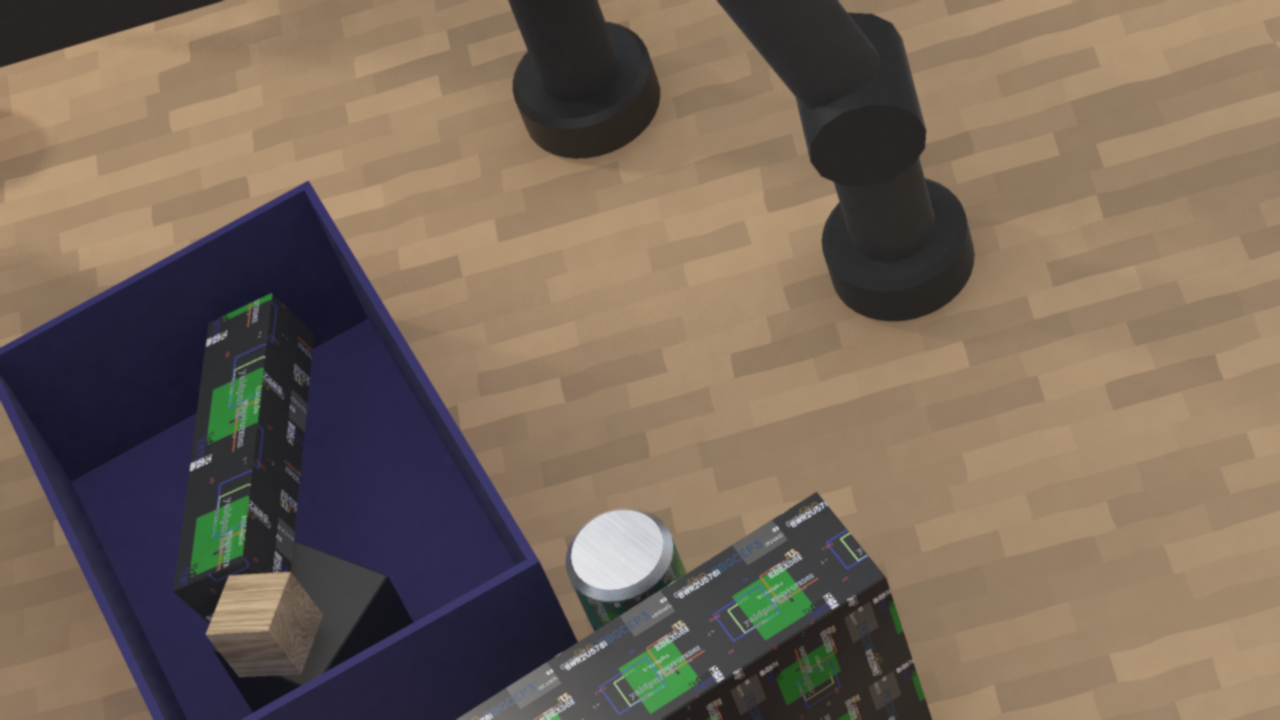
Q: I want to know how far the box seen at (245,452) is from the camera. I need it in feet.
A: 5.5 feet
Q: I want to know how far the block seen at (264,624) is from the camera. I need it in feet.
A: 5.3 feet
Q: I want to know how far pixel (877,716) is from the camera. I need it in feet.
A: 5.2 feet
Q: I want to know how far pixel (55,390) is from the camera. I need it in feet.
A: 5.9 feet
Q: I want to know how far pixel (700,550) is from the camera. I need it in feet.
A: 5.6 feet
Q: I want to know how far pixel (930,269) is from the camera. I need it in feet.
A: 5.7 feet
